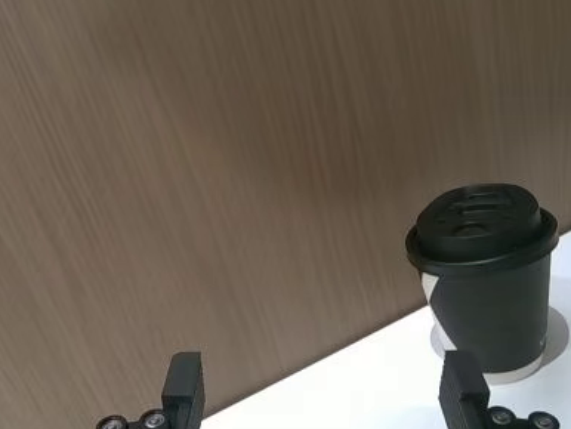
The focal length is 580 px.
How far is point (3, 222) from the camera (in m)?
0.327
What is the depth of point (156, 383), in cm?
39.7
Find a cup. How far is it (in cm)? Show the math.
Position in the image: (482, 241)
Edges: (421, 275), (547, 289)
Size in pixels = √((547 − 421)² + (289 − 275)²) = 127 px
Actual size ≈ 7.5 cm
Depth = focal length × actual size / size in pixels = 580 × 7.5 / 127 = 34.3 cm
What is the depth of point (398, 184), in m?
0.433
